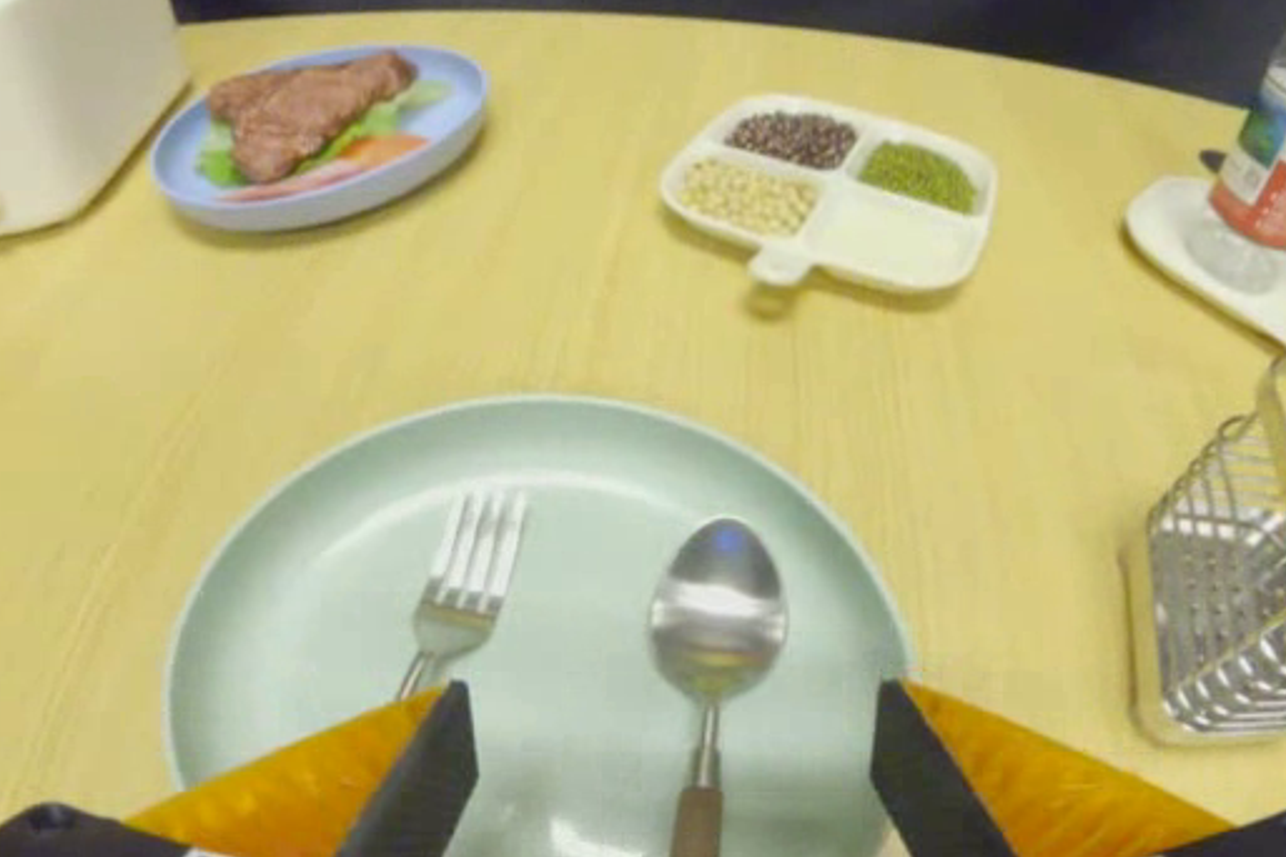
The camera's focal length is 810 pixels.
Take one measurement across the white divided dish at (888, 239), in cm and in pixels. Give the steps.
True span: about 16.4 cm
Opposite edges: (673, 160), (983, 241)
Span in the image = sqrt((983 - 673)^2 + (241 - 160)^2) = 320 px
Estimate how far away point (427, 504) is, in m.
0.238
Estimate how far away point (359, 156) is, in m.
0.395
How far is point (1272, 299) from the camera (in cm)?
36.7
